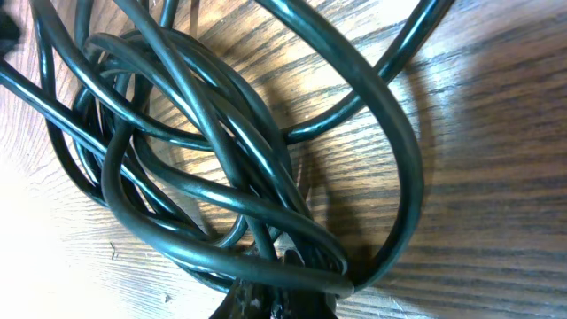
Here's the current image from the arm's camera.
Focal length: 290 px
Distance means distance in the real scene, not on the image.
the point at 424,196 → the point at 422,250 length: 1.6 cm
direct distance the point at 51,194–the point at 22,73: 12.4 cm
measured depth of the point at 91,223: 23.5 cm
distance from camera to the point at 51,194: 28.6 cm
